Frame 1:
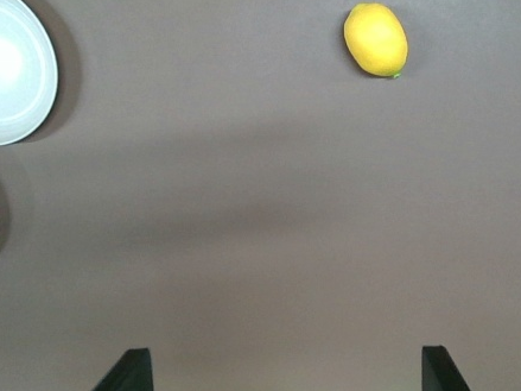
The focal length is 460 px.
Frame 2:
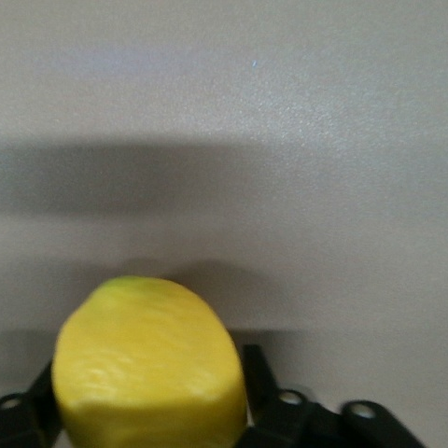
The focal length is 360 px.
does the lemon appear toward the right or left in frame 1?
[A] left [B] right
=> B
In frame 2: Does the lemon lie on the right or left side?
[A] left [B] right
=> A
